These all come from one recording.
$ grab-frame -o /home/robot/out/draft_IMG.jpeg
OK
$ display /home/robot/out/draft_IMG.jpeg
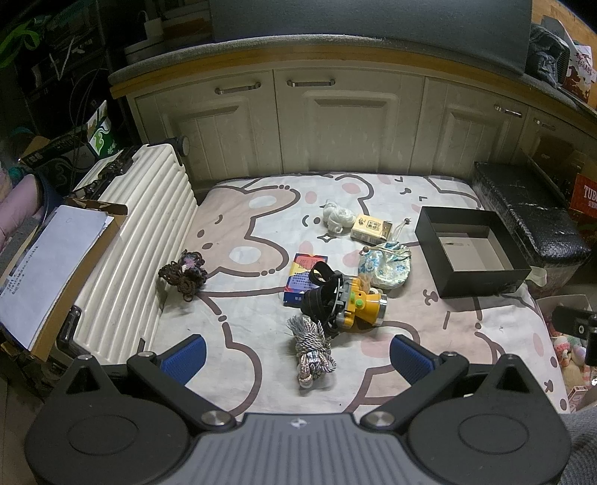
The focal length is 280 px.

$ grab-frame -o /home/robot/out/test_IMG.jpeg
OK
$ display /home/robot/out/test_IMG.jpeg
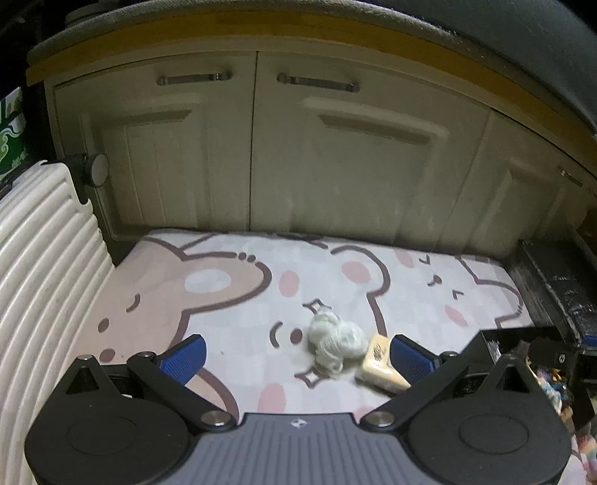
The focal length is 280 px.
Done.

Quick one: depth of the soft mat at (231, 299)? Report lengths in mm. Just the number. 348
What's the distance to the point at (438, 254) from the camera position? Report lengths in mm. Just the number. 478
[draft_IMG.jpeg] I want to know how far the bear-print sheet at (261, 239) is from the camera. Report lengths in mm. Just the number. 566
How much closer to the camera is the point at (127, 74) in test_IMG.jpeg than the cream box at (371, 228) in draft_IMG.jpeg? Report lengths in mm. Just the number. 279
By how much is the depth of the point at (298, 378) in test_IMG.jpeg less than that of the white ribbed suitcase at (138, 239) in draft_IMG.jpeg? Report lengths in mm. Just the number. 130
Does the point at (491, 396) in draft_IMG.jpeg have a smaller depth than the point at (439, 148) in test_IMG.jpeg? Yes
